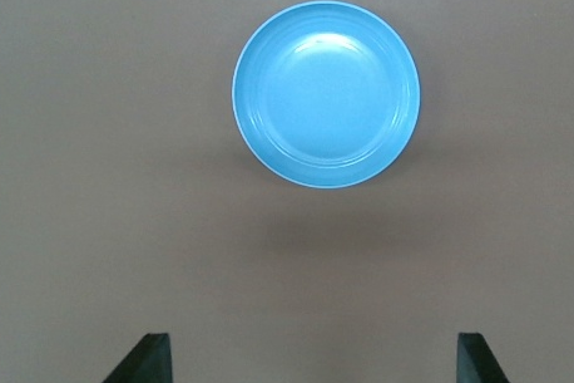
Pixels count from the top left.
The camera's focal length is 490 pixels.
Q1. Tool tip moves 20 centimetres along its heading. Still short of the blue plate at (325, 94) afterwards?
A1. yes

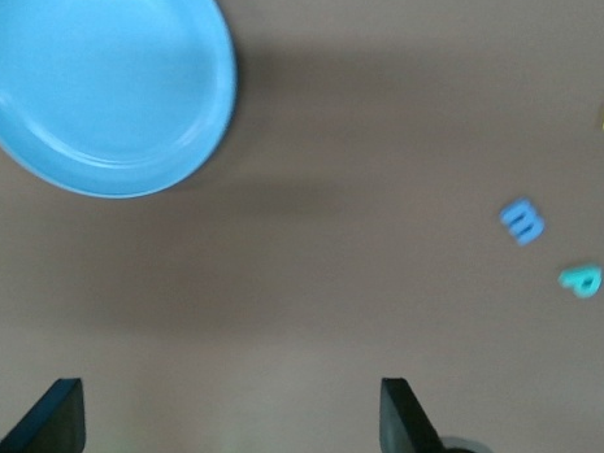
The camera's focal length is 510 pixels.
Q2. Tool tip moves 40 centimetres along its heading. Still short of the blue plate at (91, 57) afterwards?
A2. no

